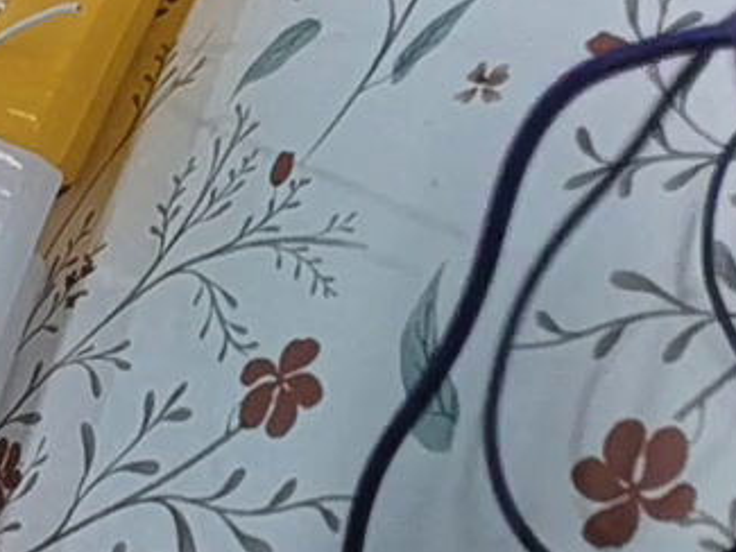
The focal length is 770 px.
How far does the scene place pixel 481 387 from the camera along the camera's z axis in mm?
119

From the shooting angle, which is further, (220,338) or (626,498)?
(220,338)

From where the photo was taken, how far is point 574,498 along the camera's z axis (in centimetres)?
10.5

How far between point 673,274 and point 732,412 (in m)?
0.024

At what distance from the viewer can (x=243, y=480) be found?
13.0cm

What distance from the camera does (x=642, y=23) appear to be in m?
0.136

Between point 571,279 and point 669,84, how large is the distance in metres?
0.041

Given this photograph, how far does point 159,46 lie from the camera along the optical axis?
200mm

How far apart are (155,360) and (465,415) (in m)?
0.066

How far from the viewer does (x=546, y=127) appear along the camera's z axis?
0.135 meters

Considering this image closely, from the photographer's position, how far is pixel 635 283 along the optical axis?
0.116 meters

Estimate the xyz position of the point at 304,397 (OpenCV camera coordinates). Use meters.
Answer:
(-0.011, 0.021, 0.132)

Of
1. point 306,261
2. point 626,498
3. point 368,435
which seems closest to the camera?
point 626,498

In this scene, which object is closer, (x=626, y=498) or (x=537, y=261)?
(x=626, y=498)

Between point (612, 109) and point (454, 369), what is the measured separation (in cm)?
5.4

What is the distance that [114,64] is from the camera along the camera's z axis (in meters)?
0.168

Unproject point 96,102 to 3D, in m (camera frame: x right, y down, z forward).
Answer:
(-0.061, -0.039, 0.163)

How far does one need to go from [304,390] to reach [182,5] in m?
0.127

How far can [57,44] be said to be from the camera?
5.94 inches

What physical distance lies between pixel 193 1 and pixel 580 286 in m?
0.142

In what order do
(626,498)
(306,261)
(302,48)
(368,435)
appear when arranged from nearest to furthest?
(626,498) → (368,435) → (306,261) → (302,48)

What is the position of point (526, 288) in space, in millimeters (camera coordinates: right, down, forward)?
(26, 2, 123)

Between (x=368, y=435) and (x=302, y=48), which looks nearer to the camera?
(x=368, y=435)
